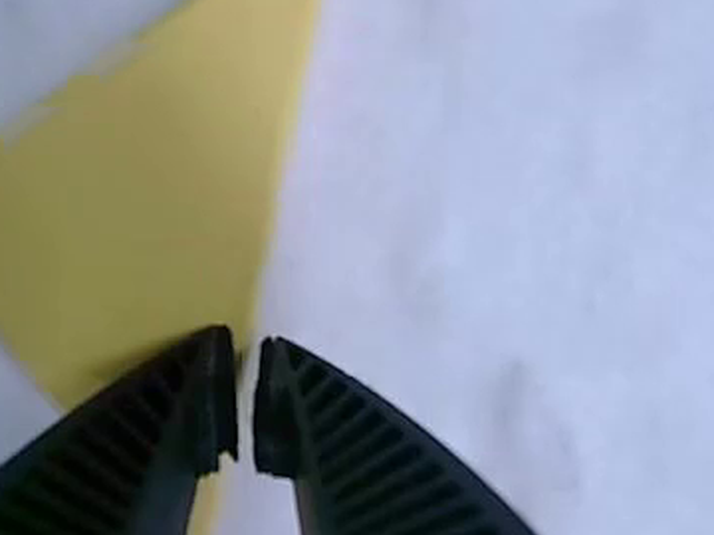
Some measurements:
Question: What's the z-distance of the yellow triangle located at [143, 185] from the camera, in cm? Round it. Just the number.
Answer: 12

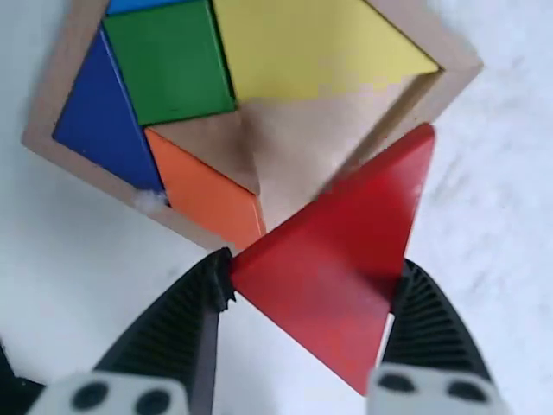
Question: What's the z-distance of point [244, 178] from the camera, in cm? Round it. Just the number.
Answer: 16

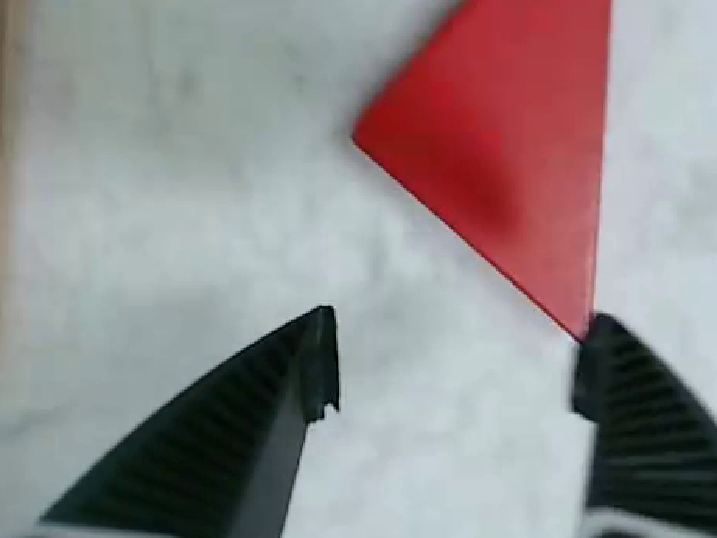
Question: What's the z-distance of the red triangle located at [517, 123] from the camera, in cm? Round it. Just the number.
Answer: 14

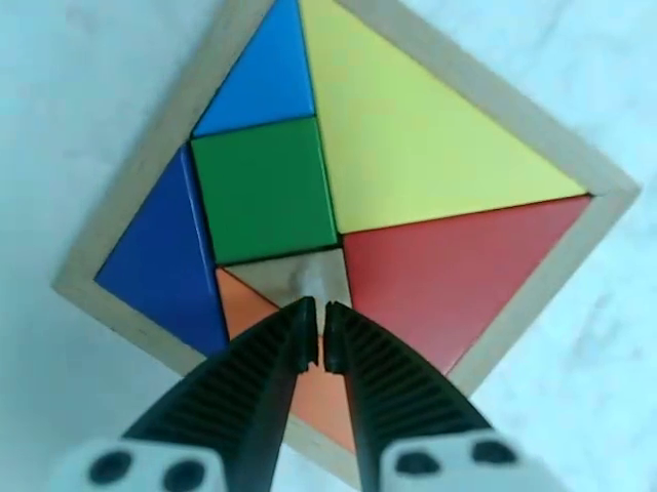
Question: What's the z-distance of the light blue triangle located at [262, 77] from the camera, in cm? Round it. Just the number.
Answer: 12

